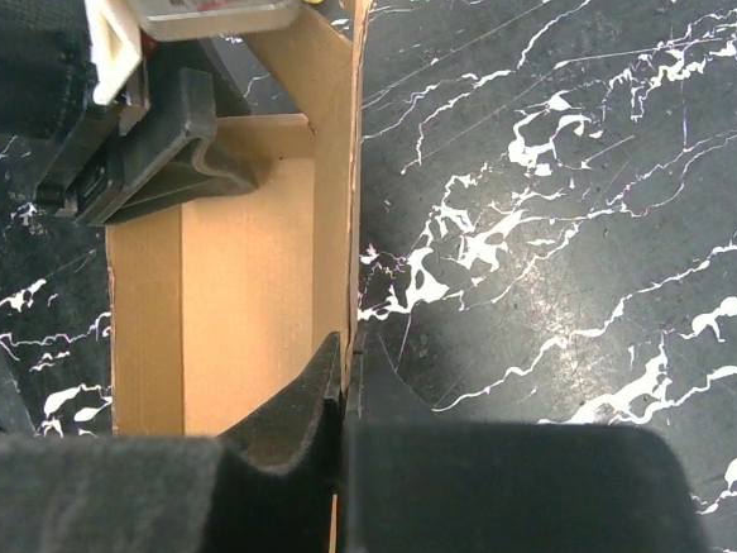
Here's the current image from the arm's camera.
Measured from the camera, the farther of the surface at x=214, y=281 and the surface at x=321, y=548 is the surface at x=214, y=281.
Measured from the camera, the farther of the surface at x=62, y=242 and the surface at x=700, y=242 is the surface at x=62, y=242.
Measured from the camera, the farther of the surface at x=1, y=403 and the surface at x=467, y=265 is the surface at x=1, y=403.
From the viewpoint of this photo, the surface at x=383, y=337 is 0.284 meters away.
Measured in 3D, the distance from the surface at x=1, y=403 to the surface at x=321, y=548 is 0.343 meters.
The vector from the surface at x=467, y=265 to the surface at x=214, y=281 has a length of 0.132 meters.
